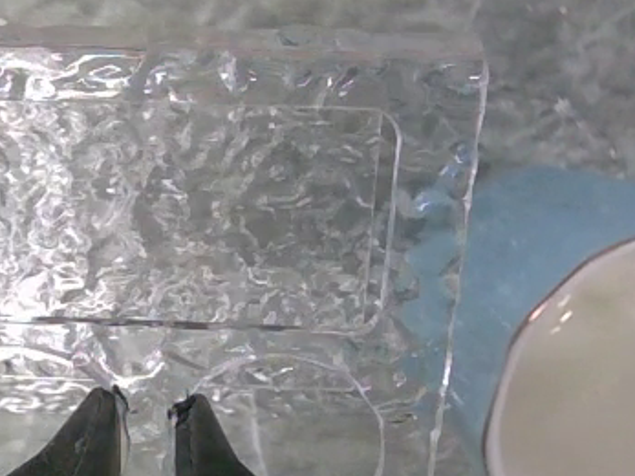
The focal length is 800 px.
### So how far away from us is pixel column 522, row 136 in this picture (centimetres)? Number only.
27.0

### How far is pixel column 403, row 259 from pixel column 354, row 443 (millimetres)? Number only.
35

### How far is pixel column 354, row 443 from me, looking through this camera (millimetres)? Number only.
142

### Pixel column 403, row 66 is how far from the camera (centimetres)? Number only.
12.3

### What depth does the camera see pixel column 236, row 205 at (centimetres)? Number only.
12.5

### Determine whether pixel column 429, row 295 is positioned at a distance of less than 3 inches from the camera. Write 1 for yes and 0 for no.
0

